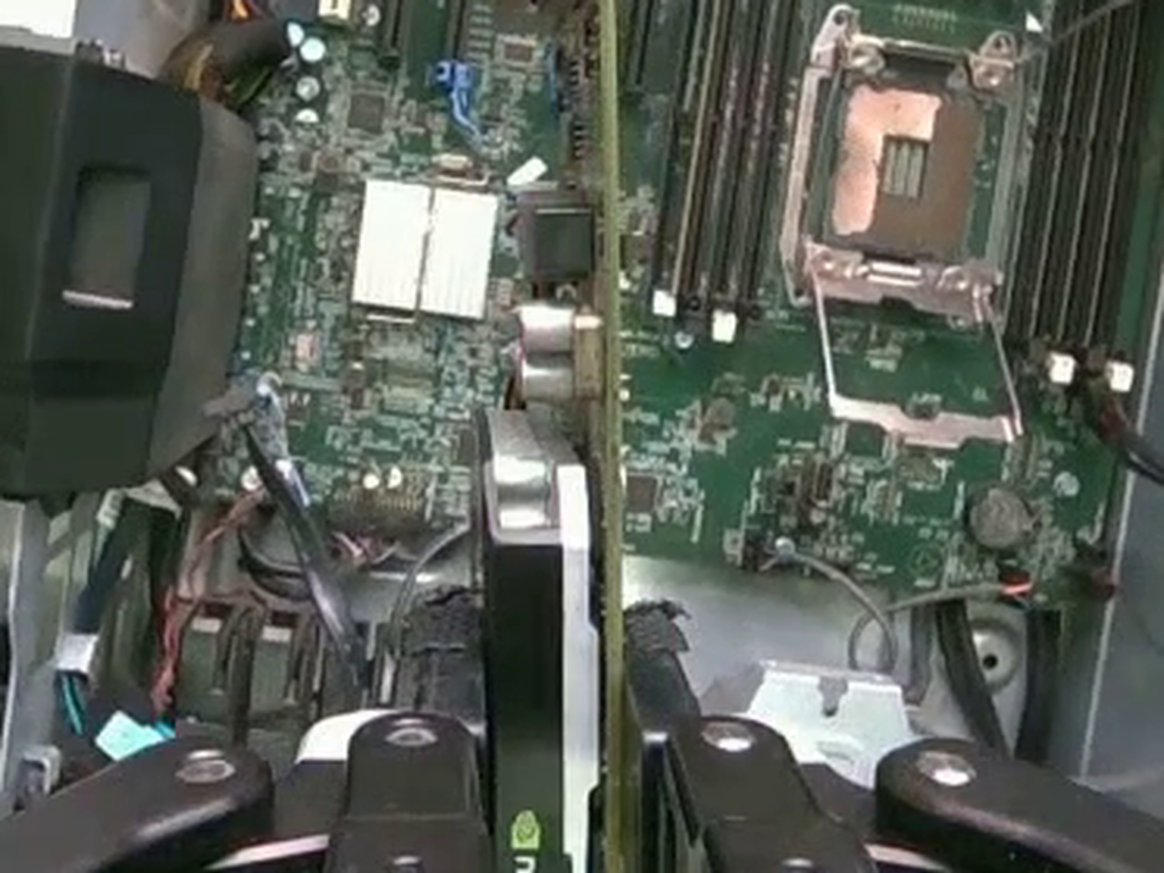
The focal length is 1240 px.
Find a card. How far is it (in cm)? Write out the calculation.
Location: (536, 765)
Opposite edges: (482, 694), (598, 688)
Size in the image = sqrt((598 - 482)^2 + (694 - 688)^2) = 116 px
Physical size: about 1.2 cm
Distance = focal length * physical size / size in the image = 1240 * 1.2 / 116 = 12.8 cm
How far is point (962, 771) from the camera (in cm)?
9.9
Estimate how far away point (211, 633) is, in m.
0.349
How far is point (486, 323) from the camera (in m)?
0.417
